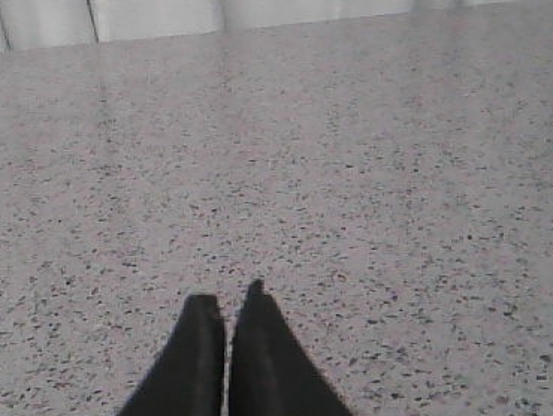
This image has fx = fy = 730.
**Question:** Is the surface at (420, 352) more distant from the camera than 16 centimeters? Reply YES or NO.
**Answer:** YES

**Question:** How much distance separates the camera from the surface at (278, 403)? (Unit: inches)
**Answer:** Approximately 3.3 inches

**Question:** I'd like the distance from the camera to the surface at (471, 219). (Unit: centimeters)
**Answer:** Approximately 31.5 centimeters

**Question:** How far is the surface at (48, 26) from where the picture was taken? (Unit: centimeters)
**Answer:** Approximately 56.5 centimeters

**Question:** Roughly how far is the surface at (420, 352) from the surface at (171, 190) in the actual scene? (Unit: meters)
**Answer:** Approximately 0.153 meters

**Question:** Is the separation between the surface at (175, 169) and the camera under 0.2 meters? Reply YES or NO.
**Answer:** NO

